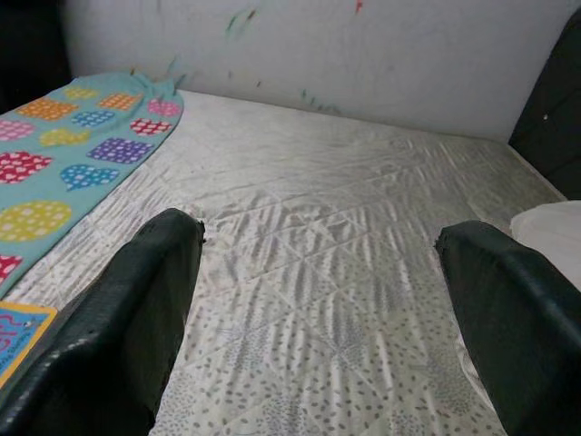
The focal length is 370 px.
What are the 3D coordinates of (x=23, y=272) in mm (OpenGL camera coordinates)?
(-415, -91, -579)

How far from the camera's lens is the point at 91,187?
31.37 inches

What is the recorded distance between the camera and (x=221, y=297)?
589mm

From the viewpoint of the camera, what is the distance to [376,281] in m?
0.67

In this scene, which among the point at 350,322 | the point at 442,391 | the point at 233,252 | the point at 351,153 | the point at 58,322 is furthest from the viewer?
the point at 351,153

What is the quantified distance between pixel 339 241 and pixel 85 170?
59.8 cm

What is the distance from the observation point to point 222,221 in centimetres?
76.0

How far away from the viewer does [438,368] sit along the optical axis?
0.53m

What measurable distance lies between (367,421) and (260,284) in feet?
0.85

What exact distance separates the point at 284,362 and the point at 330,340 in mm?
81

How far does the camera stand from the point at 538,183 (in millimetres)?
1151

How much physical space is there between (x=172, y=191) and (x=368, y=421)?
0.60m

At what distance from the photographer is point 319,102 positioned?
4.745 feet

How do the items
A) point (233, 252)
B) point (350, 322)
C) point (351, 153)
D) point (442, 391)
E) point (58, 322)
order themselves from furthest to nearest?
point (351, 153) > point (233, 252) > point (350, 322) > point (442, 391) > point (58, 322)

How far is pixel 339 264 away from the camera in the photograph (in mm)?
695

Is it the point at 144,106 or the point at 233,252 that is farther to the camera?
the point at 144,106

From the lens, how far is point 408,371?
0.52m

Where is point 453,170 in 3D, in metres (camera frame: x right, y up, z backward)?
(0.505, 0.134, -1.155)

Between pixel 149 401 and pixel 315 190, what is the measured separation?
2.829 ft

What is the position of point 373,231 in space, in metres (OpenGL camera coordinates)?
(0.180, -0.038, -0.808)

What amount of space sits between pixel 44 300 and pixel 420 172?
96.8cm

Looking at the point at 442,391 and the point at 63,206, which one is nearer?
the point at 442,391

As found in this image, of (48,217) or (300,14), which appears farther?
(300,14)
